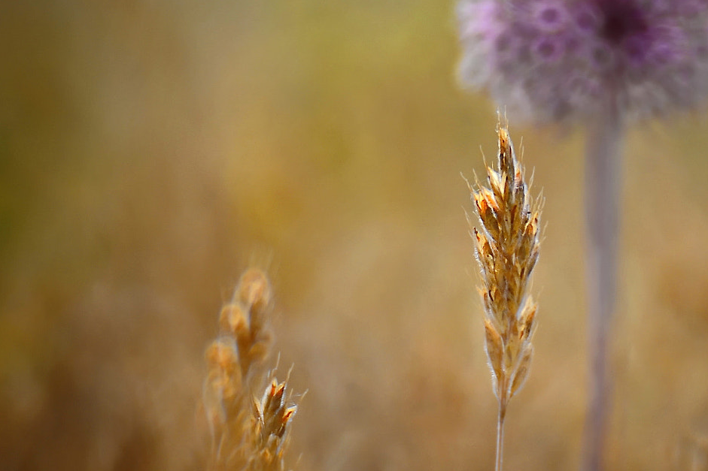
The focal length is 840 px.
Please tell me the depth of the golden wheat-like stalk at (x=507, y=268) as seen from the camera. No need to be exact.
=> 104mm
